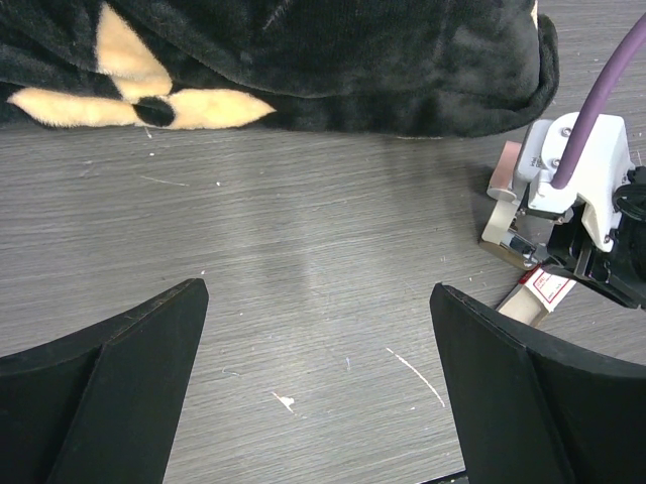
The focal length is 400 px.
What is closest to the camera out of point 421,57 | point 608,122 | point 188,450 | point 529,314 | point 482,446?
point 482,446

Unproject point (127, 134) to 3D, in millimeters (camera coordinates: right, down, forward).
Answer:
(-154, -86, 309)

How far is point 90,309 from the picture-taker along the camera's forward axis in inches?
11.83

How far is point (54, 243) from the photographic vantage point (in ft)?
0.97

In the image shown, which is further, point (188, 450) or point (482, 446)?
point (188, 450)

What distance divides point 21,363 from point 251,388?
0.27m

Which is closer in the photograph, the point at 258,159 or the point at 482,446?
the point at 482,446

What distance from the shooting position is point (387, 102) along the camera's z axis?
0.30m

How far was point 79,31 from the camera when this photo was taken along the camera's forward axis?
0.689 ft

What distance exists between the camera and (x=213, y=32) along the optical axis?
0.21 metres

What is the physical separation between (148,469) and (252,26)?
0.21m

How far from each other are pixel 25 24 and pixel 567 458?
283 millimetres

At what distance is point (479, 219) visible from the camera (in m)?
0.37

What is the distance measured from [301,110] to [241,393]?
230 millimetres

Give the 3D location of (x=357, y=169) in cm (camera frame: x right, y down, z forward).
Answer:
(3.0, -6.5, 34.7)

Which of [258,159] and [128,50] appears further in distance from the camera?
[258,159]

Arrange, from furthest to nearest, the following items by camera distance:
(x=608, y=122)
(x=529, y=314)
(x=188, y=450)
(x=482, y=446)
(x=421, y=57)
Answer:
(x=529, y=314), (x=188, y=450), (x=421, y=57), (x=608, y=122), (x=482, y=446)

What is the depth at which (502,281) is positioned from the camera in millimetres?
373

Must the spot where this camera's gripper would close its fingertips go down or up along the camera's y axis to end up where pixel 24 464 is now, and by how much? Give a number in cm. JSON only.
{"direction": "down", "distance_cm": 1.8}

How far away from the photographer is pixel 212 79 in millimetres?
258

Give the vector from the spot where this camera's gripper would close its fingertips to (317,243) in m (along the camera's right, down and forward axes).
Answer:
(-0.002, -0.017, 0.189)

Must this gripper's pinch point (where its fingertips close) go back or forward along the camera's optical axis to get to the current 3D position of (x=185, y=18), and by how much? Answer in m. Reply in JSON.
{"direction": "forward", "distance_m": 0.054}

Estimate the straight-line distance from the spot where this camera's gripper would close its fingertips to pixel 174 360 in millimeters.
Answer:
56

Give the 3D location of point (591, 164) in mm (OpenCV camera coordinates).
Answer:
(138, -40, 200)

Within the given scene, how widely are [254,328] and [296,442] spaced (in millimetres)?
102

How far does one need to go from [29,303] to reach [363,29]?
0.994 ft

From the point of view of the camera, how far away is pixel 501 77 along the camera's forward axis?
0.962 feet
